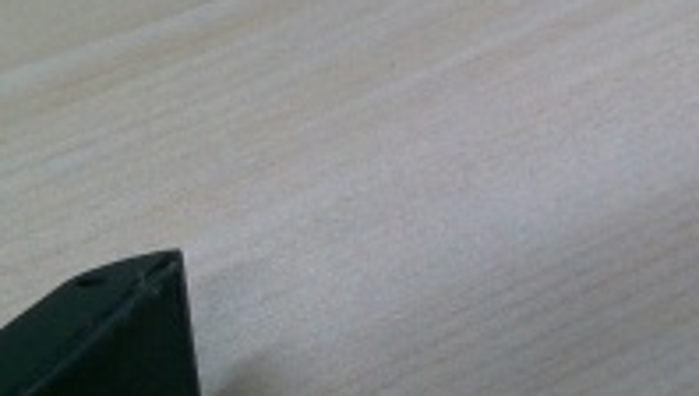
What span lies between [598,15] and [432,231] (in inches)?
1.89

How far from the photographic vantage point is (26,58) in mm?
138

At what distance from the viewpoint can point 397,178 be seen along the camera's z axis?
0.376ft

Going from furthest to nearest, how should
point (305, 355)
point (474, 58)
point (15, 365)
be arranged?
1. point (474, 58)
2. point (305, 355)
3. point (15, 365)

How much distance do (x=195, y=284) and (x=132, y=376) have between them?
35 mm

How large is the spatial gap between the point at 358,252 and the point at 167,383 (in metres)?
0.04

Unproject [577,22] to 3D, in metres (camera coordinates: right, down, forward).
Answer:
(0.038, -0.029, 0.123)

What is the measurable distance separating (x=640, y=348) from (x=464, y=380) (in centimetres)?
2.4

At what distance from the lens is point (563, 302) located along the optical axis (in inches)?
3.94

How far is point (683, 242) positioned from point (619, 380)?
0.074 ft

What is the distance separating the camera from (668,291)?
98 mm

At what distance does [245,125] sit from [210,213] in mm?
16

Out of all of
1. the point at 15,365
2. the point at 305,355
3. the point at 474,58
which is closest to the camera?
the point at 15,365

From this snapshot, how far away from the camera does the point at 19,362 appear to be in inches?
2.71

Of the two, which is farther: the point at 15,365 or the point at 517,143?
the point at 517,143

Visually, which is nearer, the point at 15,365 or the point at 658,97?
the point at 15,365

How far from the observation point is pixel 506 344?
3.88 inches

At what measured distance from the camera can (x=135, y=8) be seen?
0.14m

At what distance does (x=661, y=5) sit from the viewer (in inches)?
4.83

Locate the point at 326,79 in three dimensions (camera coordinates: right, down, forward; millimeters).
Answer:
(-3, -19, 126)

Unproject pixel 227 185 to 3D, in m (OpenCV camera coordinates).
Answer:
(-0.017, -0.002, 0.119)

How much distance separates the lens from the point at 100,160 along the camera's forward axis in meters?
0.12

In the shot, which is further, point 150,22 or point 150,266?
point 150,22
